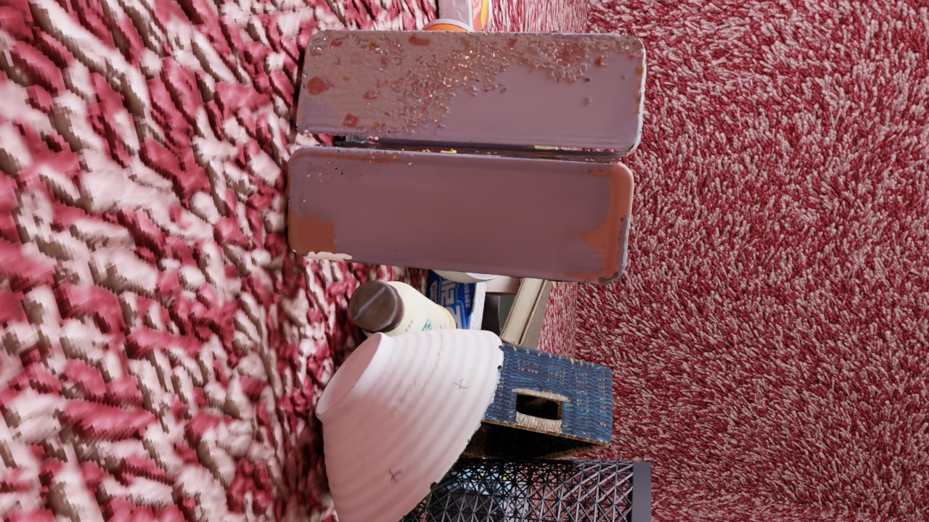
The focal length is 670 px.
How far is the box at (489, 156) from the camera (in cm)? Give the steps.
Edge pixels: (287, 174), (632, 174)
Physical size ≈ 21.5 cm
Apparent size = 632 − 287 = 345 px
Distance from the camera = focal length × physical size ÷ apparent size = 670 × 21.5 ÷ 345 = 41.8 cm
